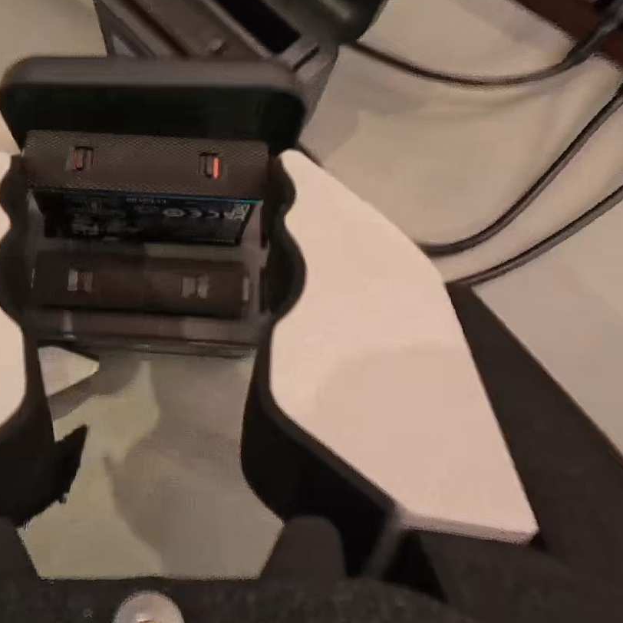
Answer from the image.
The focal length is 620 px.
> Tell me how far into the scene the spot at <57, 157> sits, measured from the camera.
It's 0.126 meters away.
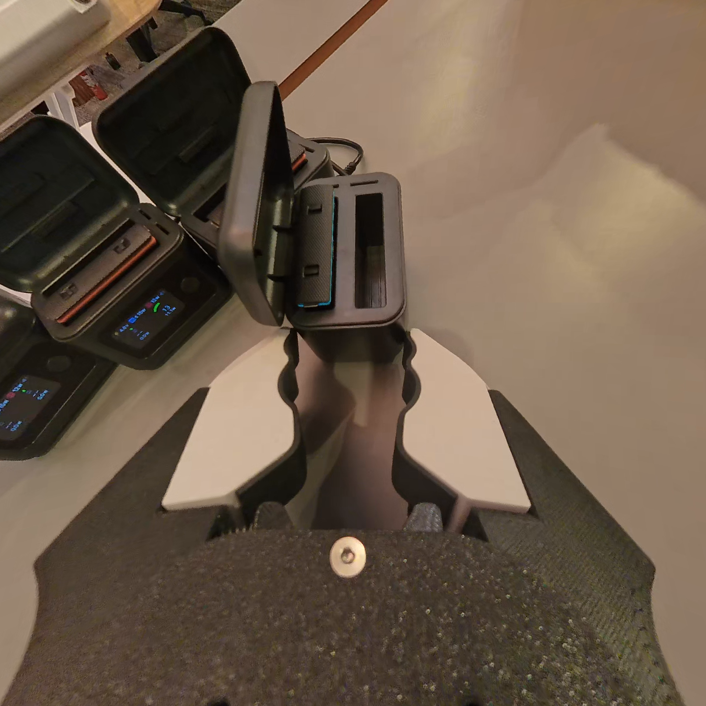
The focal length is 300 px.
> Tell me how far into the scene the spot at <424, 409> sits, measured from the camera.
It's 0.084 meters away.
